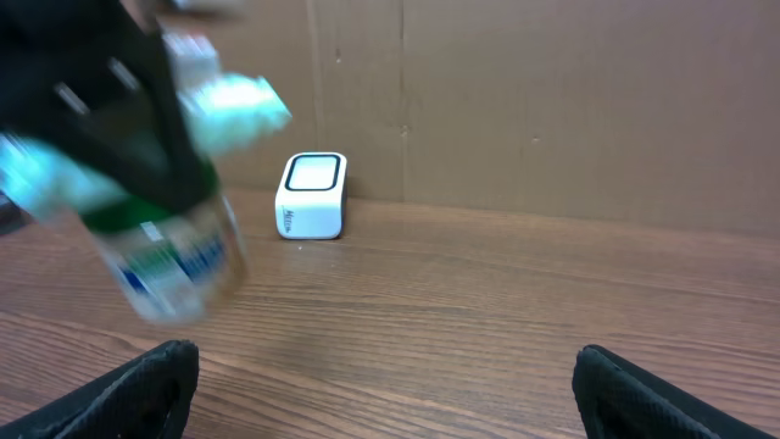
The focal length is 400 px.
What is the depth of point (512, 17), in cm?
51.2
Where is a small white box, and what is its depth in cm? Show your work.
Location: (312, 187)
Endpoints: (277, 195), (345, 195)
Size in pixels = 345 - 277 = 68 px
Physical size ≈ 9.3 cm
Depth = focal length · physical size / size in pixels = 400 · 9.3 / 68 = 54.7 cm
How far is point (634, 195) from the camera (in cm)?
55.7
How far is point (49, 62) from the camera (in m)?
0.133
